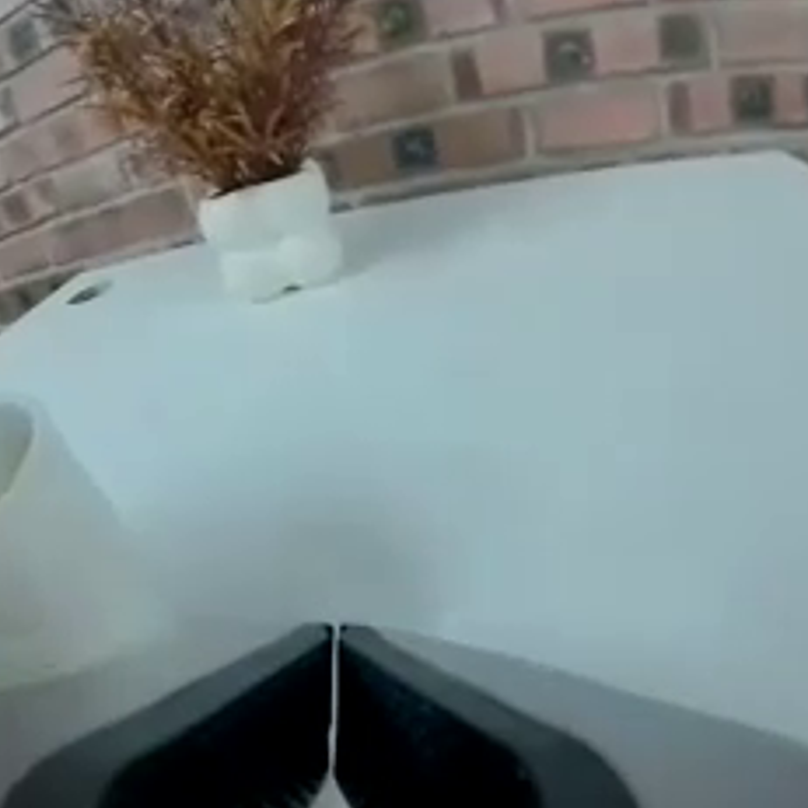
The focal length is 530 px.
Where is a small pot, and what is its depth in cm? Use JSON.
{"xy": [271, 236], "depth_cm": 34.8}
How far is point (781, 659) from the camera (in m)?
0.10
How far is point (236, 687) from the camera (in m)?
0.08
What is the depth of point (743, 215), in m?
0.30
